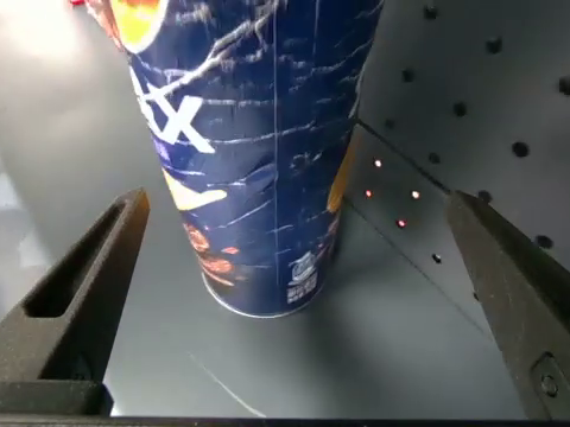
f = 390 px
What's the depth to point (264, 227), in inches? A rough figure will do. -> I'd say 5 in.
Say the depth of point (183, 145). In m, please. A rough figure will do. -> Maybe 0.10 m.
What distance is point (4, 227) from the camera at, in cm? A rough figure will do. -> About 24 cm.
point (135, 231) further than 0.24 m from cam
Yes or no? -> No.
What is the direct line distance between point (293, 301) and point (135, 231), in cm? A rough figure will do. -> Just about 9 cm.
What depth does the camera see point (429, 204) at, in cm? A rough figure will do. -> I'd say 17 cm.
